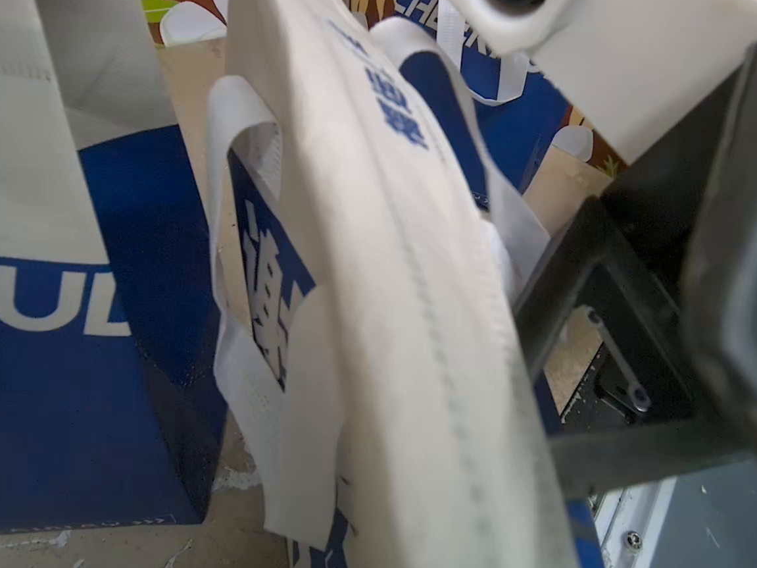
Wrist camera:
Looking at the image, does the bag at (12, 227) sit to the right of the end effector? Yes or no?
no

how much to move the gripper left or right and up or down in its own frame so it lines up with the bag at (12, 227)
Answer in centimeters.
left by 12.6; up by 3.6

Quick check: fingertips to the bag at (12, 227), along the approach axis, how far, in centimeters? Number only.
5.6

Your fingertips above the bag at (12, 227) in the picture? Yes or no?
no

